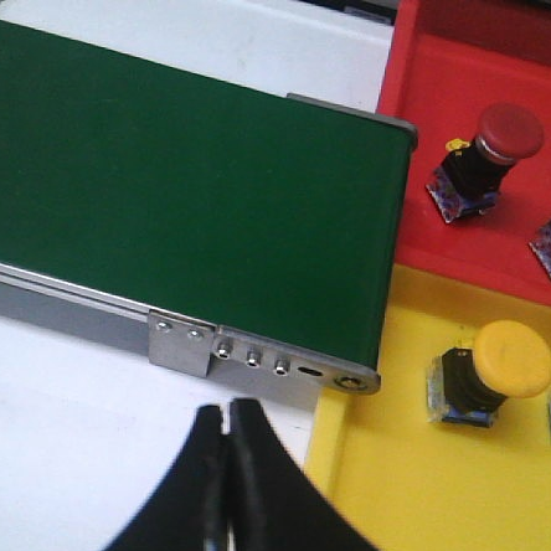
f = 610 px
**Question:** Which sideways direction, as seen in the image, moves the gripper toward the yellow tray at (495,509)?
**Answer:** Right.

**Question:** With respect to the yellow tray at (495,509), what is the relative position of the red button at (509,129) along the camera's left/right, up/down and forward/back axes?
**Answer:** Right by 17mm, up by 204mm, forward by 20mm.

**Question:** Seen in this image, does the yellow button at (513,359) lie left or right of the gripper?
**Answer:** Right.

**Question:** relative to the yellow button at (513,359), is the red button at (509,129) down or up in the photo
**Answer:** Up.

